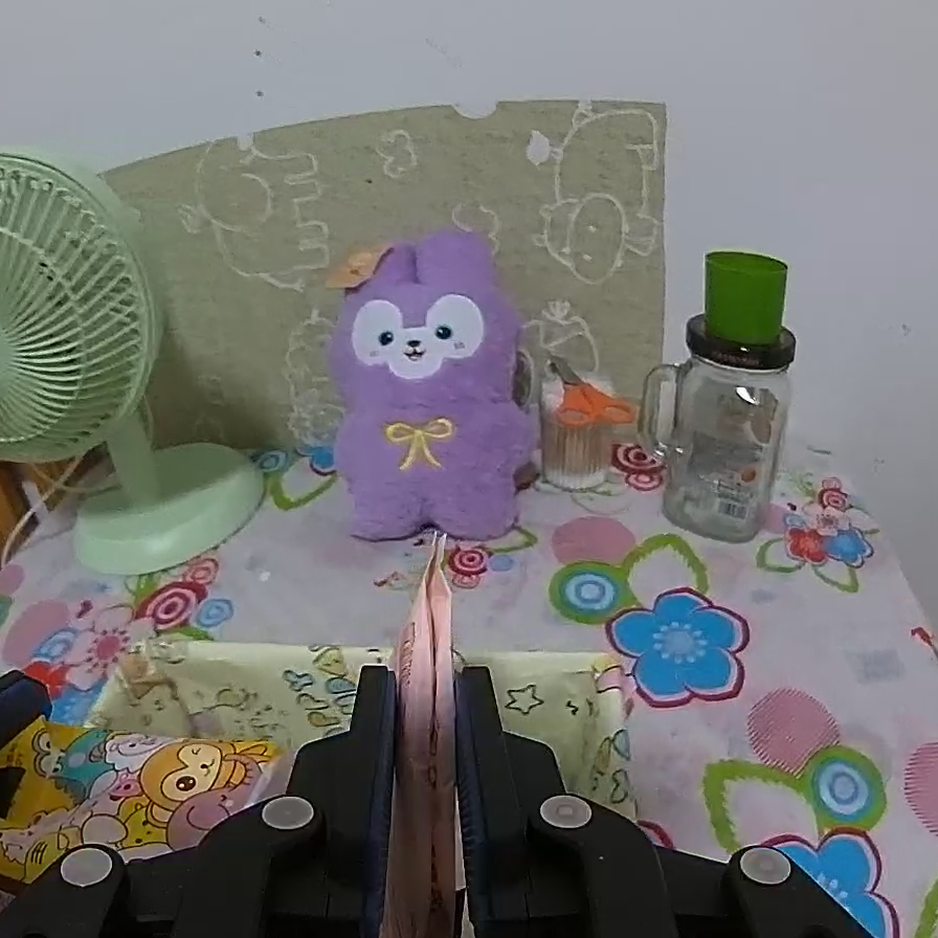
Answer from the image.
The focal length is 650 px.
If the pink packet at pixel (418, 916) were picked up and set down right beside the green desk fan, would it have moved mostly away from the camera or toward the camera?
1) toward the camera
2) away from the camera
2
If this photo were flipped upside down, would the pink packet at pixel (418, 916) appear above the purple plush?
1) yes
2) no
1
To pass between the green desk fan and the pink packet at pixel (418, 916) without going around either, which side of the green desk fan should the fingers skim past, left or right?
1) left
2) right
2
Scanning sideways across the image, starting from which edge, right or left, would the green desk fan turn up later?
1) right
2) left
1
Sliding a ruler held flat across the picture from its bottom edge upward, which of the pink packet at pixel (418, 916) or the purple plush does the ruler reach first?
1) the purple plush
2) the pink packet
2
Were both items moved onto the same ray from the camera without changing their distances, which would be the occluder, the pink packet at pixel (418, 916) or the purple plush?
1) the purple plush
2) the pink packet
2
